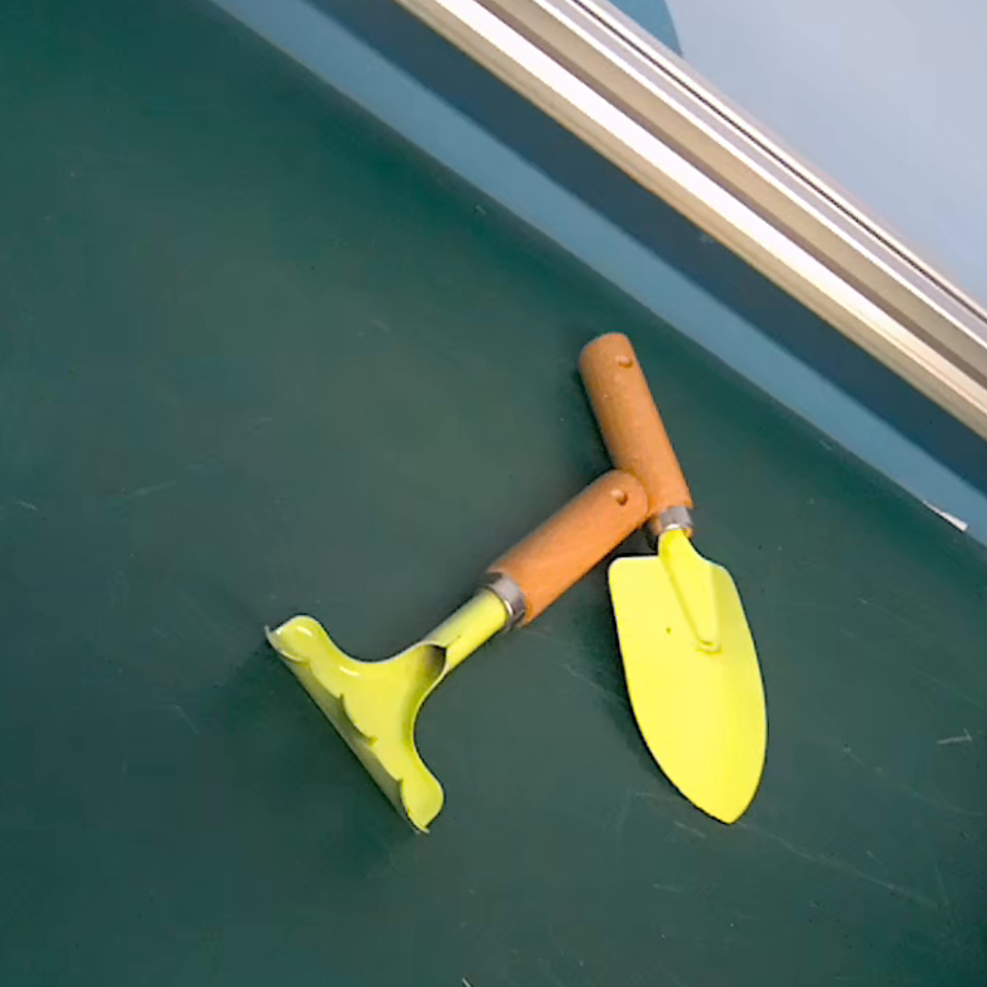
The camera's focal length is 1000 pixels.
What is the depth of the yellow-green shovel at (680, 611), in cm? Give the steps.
Physical size ≈ 17.2 cm
Opposite edges: (632, 347), (719, 819)
Size in pixels = √((719 − 632)² + (819 − 347)²) = 480 px
Distance = focal length × physical size ÷ size in pixels = 1000 × 17.2 ÷ 480 = 35.8 cm
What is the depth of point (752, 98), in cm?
41.9
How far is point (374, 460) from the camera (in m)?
0.342
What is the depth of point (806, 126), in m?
0.423
